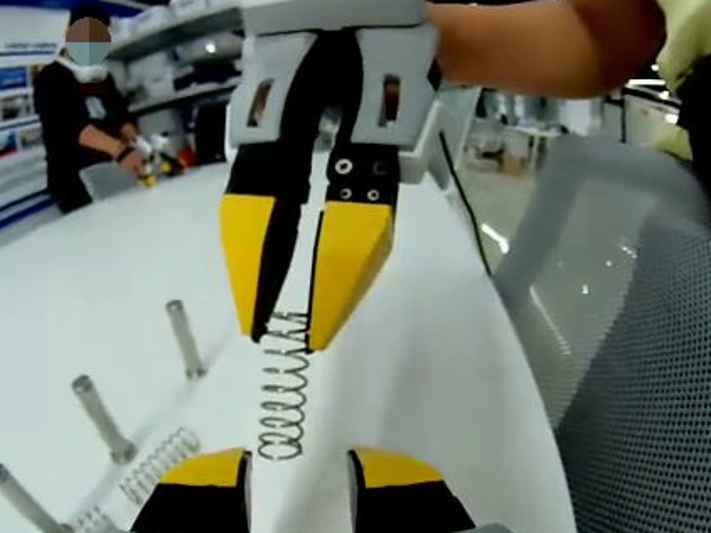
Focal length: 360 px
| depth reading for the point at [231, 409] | 198 mm. |
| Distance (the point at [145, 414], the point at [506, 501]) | 218 mm. |
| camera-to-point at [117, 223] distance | 675 mm. |
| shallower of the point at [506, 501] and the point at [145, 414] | The point at [506, 501]. |
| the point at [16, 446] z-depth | 134 mm. |
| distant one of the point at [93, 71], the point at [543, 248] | The point at [93, 71]. |
